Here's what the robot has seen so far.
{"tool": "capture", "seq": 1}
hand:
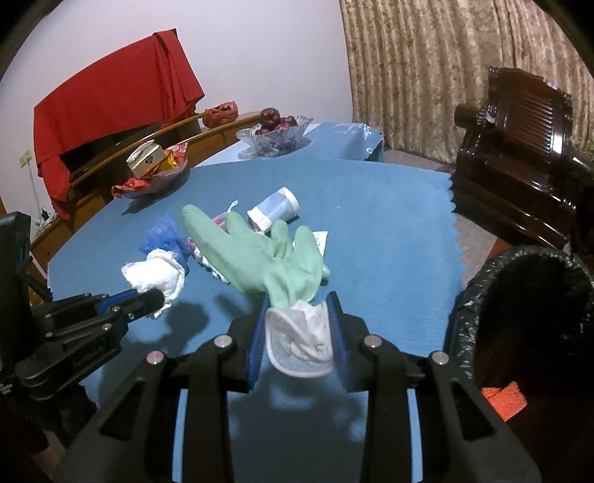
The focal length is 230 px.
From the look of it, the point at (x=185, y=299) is 27.5 cm from the camera.
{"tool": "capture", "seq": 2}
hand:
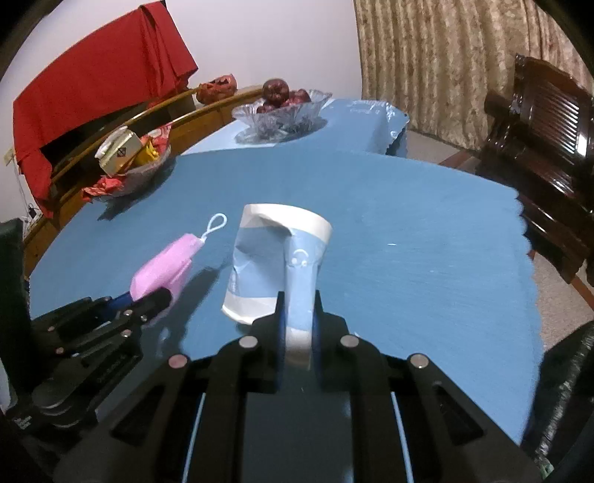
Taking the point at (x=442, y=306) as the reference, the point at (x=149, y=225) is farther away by 18.4 cm.
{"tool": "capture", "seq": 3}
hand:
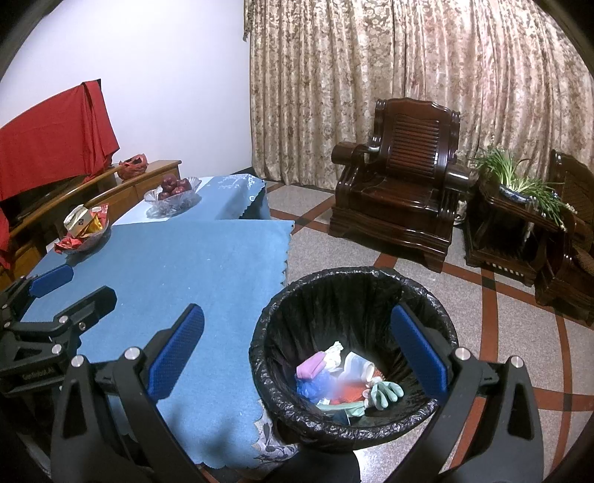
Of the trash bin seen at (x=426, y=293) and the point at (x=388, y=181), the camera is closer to the trash bin seen at (x=426, y=293).
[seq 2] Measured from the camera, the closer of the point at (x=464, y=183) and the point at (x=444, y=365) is the point at (x=444, y=365).
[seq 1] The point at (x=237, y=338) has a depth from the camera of 8.0 cm.
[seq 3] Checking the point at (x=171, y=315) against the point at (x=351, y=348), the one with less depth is the point at (x=171, y=315).
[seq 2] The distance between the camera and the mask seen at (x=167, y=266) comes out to 16.7 cm.
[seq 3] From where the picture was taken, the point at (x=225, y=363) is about 32.3 cm away.
